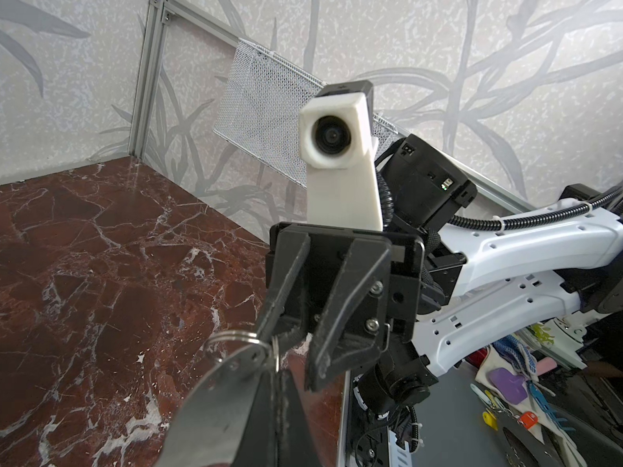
Question: Left or right of the claw is the marble at pixel (x=75, y=277)?
Answer: Left, I think.

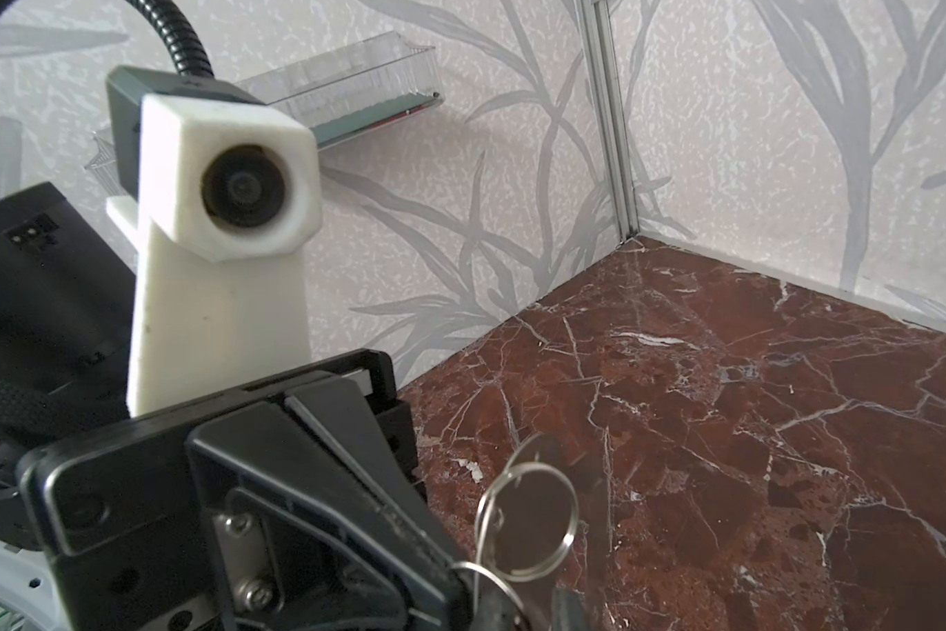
Question: Left or right of the claw is the marble at pixel (x=907, y=556)?
Answer: Right, I think.

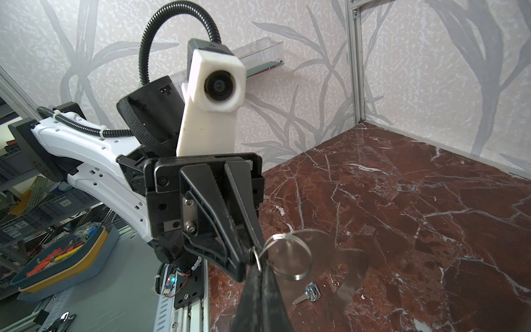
Question: Left or right of the claw is the silver key?
Answer: Right, I think.

